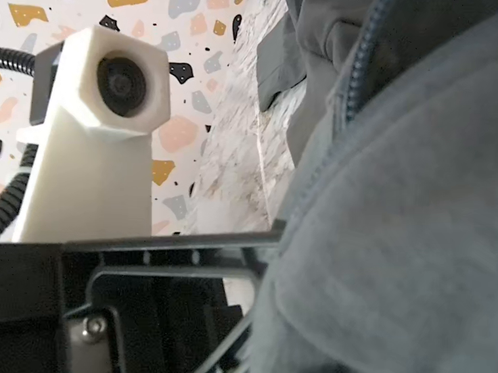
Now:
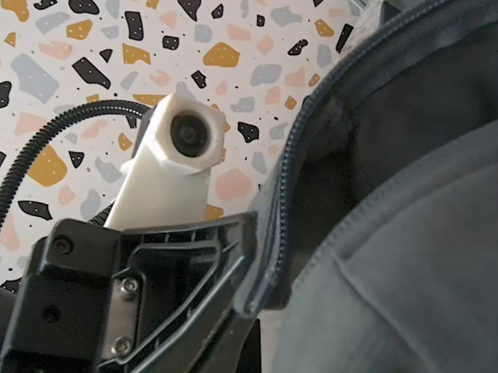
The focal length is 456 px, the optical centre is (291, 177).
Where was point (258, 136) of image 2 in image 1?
[192, 74]
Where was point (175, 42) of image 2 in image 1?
out of view
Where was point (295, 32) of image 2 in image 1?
out of view
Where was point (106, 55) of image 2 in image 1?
out of view
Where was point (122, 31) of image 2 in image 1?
out of view
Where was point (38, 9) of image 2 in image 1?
out of view
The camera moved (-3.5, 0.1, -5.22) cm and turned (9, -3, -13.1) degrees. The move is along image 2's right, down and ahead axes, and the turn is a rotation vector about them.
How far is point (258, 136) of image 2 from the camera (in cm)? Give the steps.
In image 1: (192, 74)
Lens distortion: small, but non-square pixels can throw off triangulation
Estimated depth ≈ 80.6 cm
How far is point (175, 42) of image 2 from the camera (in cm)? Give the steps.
In image 1: out of view, so can't triangulate
Estimated depth ≈ 74.9 cm
